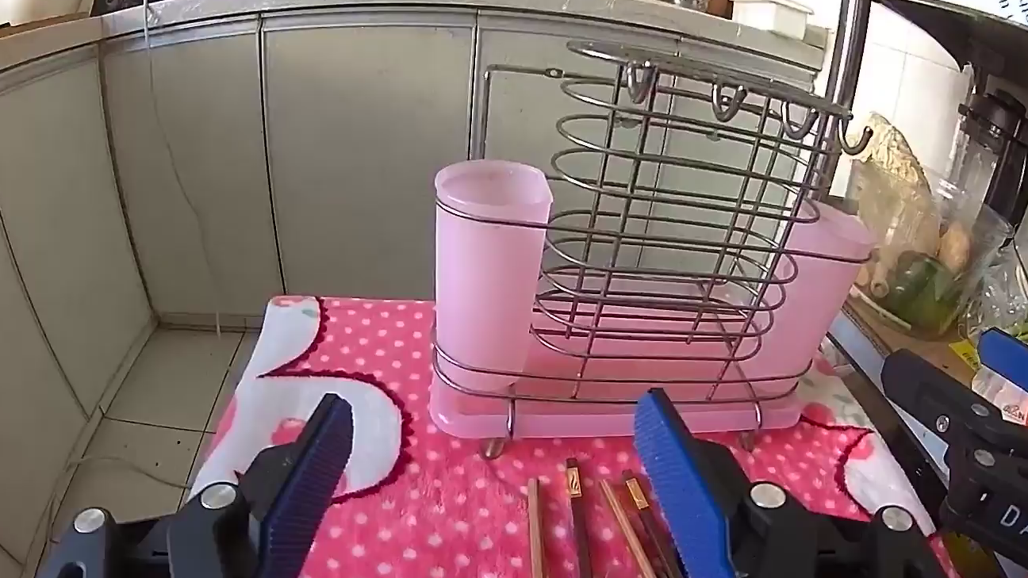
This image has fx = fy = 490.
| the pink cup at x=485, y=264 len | 0.14 meters |
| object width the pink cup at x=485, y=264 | 0.05 meters |
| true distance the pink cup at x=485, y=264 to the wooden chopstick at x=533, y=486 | 0.14 meters |
